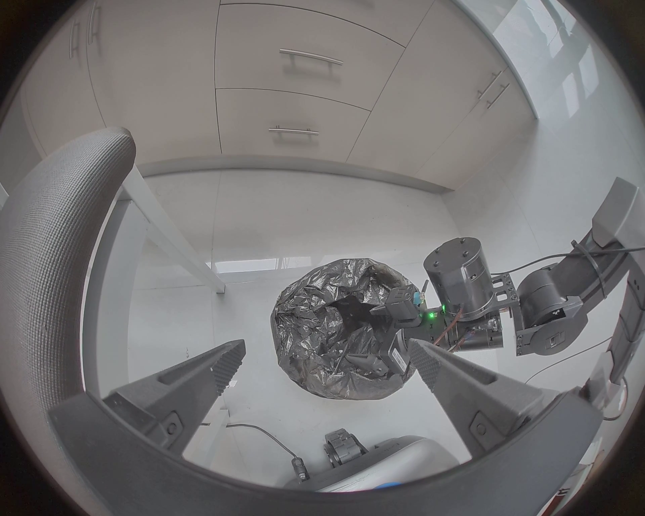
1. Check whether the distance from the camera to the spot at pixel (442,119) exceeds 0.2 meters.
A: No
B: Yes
B
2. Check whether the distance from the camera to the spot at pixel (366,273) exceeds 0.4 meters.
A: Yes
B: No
B
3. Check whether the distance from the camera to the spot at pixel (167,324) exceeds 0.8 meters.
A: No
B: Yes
A
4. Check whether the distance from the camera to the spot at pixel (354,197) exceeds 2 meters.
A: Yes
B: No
B
